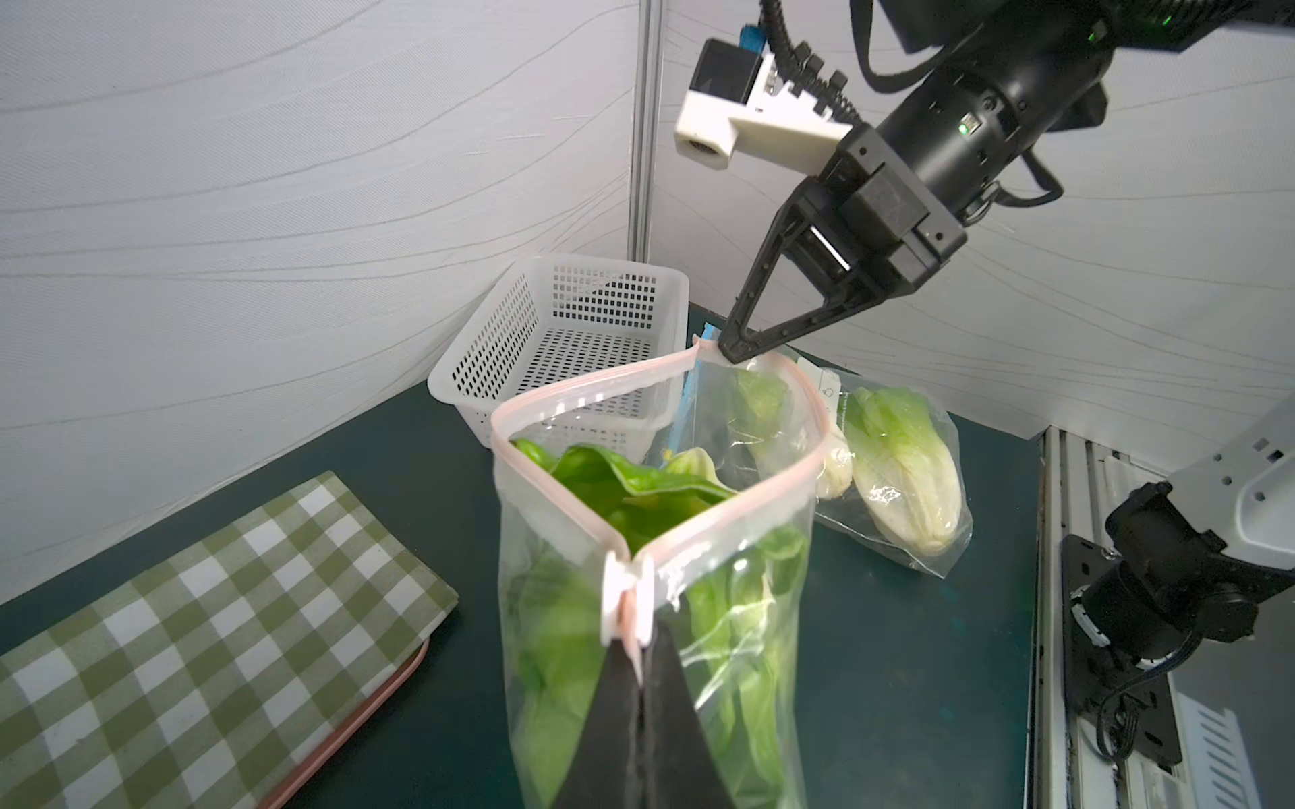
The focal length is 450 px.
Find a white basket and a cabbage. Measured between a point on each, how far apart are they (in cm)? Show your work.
White basket: pixel (573, 315), depth ~ 76.0 cm
Cabbage: pixel (906, 473), depth ~ 45.0 cm
Offset in the image plane ~ 42.4 cm
Depth offset = 76.0 - 45.0 = 31.0 cm
Distance = sqrt(offset in the image plane**2 + depth offset**2) = sqrt(42.4**2 + 31.0**2) = 52.5 cm
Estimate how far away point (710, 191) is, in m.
0.807
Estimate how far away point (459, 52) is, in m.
0.516
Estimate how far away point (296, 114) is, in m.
0.416
